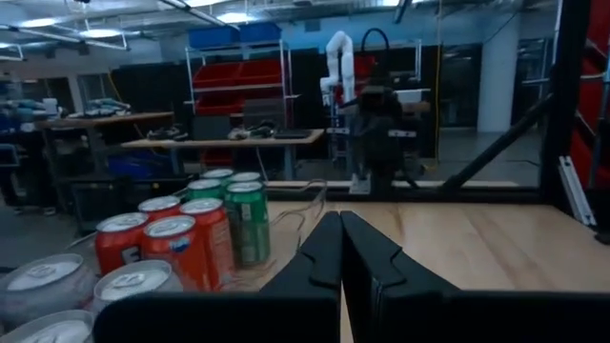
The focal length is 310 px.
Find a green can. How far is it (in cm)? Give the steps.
Pixel: (246, 201)
Edge pixels: (242, 182), (256, 263)
Size in the image = sqrt((256 - 242)**2 + (263 - 182)**2) = 82 px
Physical size ~ 12.9 cm
Distance = focal length * physical size / size in the image = 310 * 12.9 / 82 = 48.8 cm
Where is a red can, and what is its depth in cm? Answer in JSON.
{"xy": [206, 210], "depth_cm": 39.7}
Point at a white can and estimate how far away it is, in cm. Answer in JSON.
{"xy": [147, 275], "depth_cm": 24.7}
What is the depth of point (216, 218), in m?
0.401
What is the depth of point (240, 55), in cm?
366.6
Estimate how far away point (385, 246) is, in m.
0.078
